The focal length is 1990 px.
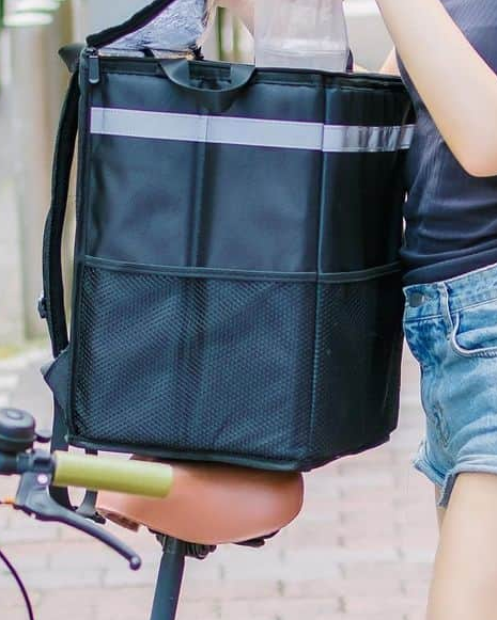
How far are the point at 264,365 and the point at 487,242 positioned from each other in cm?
34

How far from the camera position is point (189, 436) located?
7.81ft

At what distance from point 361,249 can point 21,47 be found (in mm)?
4515

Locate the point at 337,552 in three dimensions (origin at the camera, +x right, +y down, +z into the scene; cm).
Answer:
(23, 63, 515)

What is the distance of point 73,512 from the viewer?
6.21 feet

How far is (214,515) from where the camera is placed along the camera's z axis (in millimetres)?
2414

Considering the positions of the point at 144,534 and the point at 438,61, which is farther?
the point at 144,534

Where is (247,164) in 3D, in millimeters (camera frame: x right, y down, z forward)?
(-1, -170, 2328)

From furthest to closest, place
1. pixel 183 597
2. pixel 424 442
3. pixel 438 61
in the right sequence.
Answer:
pixel 183 597 > pixel 424 442 > pixel 438 61

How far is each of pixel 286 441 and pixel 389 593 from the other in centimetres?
256

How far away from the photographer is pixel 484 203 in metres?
2.47

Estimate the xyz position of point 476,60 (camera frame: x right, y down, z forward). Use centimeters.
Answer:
(26, -29, 229)

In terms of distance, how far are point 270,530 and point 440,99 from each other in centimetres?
57

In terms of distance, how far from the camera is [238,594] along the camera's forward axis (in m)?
4.87

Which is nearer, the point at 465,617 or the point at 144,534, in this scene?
the point at 465,617

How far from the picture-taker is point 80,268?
238 cm

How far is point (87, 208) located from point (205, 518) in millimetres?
401

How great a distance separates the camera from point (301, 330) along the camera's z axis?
2.35 meters

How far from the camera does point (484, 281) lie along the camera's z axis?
248 centimetres

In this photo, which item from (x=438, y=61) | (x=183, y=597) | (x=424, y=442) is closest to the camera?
(x=438, y=61)

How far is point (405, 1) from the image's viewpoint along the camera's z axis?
231 cm

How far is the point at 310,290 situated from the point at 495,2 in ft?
1.42

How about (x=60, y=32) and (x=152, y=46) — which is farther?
(x=60, y=32)
